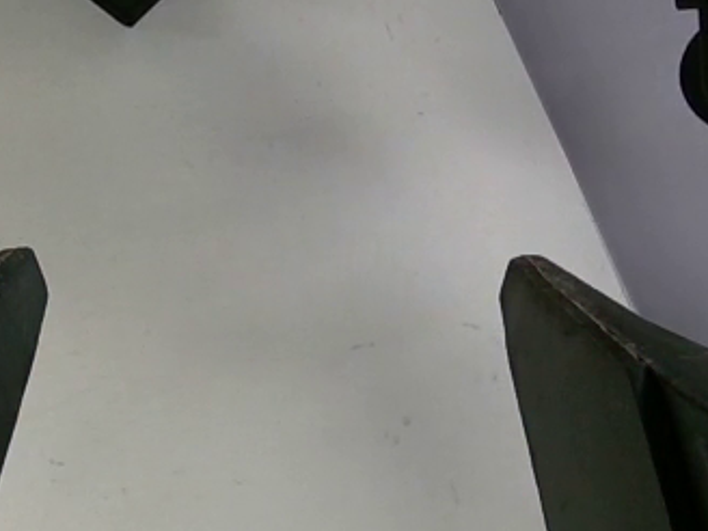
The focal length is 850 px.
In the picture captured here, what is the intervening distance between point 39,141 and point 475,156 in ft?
1.199

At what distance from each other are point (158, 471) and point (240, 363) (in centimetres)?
7.3

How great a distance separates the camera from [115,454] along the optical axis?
36.9cm

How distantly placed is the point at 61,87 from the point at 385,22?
0.983 feet

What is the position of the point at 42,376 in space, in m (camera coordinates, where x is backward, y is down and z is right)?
(-0.356, 0.047, -0.132)

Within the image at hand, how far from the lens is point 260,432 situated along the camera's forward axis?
16.88 inches

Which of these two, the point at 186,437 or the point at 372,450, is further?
the point at 372,450

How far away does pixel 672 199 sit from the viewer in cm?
78.7

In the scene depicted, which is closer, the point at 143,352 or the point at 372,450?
the point at 143,352

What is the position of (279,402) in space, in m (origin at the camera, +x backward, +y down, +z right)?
(-0.444, 0.070, -0.039)

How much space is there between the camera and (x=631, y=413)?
0.315 feet

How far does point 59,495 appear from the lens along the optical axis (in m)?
0.346

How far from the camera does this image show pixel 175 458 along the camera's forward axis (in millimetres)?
390

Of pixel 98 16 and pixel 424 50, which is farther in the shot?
pixel 424 50

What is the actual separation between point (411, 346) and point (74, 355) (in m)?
0.226

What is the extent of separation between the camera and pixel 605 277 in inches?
29.35

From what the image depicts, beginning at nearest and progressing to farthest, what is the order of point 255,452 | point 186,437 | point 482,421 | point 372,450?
point 186,437 → point 255,452 → point 372,450 → point 482,421

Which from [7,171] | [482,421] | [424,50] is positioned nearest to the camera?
[7,171]

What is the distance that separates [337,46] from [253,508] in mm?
318

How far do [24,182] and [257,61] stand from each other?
18.9cm

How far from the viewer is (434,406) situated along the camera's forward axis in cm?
53.0

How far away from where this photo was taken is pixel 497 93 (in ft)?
2.359

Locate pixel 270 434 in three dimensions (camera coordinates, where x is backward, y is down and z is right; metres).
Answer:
(-0.434, 0.084, -0.042)
